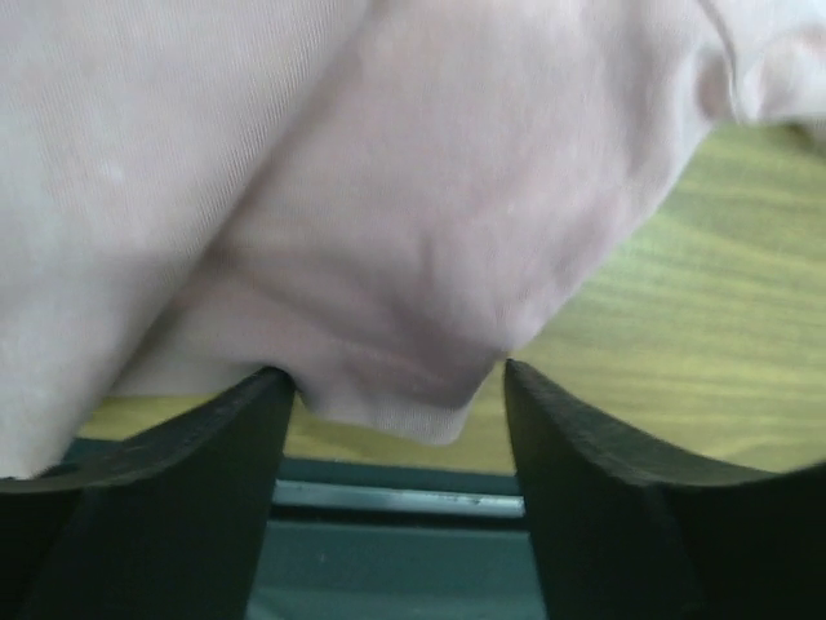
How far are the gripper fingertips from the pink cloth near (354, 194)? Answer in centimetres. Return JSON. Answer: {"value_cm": 5.3}
